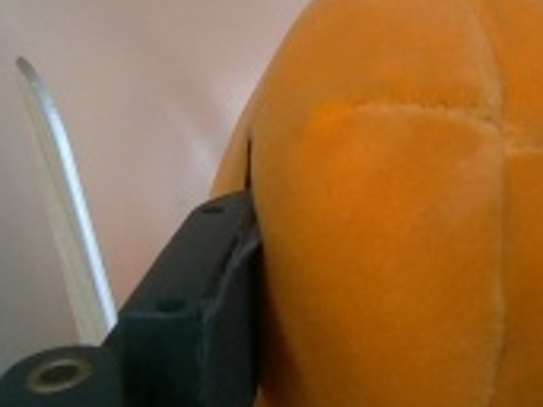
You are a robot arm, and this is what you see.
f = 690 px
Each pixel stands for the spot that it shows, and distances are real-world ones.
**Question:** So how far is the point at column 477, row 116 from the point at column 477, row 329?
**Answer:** Somewhere around 1.0 inches.

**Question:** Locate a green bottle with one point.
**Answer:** This image doesn't seem to have a green bottle in it.

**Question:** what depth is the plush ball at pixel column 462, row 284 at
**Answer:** I'd say 2.9 inches.

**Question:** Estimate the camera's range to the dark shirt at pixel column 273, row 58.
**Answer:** I don't see any dark shirt in this image.

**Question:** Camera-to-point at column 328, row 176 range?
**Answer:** It's about 3.1 inches away.

